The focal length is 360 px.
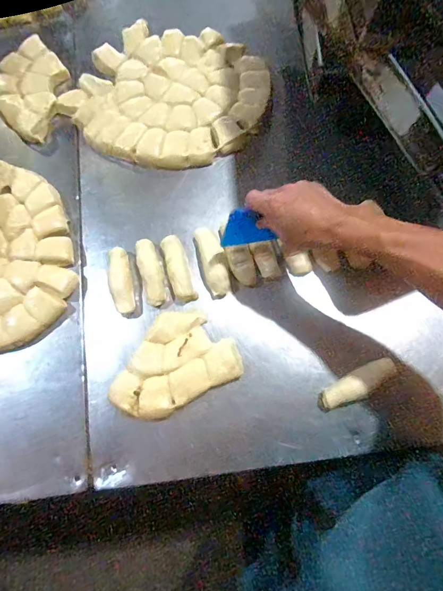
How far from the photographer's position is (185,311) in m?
0.536

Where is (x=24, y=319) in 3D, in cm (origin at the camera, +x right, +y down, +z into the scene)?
(-29.3, 3.5, 54.0)

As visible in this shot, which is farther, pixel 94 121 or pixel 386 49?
pixel 94 121

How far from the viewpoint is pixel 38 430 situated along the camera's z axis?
1.709ft

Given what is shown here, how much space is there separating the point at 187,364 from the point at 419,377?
32.7cm

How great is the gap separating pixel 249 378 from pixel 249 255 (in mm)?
181

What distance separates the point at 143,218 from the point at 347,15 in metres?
0.381

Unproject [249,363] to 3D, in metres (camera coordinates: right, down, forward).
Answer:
(0.040, 0.098, 0.526)

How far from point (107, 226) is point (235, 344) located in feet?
0.939

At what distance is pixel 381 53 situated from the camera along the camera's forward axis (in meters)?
0.420

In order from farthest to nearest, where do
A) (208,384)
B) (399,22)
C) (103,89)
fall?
(103,89) → (208,384) → (399,22)

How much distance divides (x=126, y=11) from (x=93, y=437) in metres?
0.771

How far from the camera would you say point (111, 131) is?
23.72 inches

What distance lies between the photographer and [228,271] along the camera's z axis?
21.35 inches

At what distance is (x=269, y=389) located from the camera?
52.1 cm

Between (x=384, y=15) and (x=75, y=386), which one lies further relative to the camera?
(x=75, y=386)

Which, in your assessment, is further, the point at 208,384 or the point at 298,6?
the point at 298,6

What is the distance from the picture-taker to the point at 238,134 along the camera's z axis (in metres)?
0.603

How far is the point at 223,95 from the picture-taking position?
2.018 ft

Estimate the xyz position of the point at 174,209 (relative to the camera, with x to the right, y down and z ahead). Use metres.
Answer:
(-0.076, -0.139, 0.585)

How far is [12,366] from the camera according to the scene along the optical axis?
0.541 meters

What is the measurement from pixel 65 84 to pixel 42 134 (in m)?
0.114

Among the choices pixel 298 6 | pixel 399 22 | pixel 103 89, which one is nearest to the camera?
pixel 399 22
